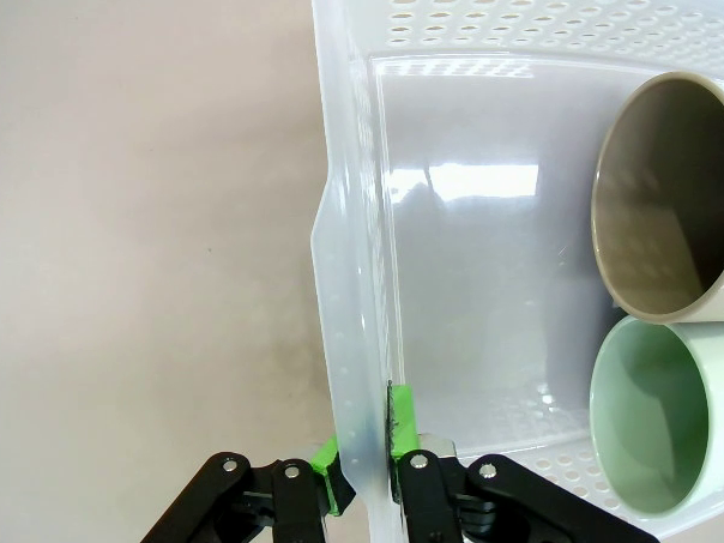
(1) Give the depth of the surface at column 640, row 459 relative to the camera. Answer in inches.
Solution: 6.1 inches.
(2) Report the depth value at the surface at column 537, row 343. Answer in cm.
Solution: 18.7 centimeters.
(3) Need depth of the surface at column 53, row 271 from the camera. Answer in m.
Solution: 0.191 meters.
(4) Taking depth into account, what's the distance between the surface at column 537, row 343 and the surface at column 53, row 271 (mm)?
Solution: 247 millimeters.
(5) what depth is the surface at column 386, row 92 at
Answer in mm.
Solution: 163 millimeters.
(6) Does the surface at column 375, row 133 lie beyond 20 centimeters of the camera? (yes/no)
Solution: No.
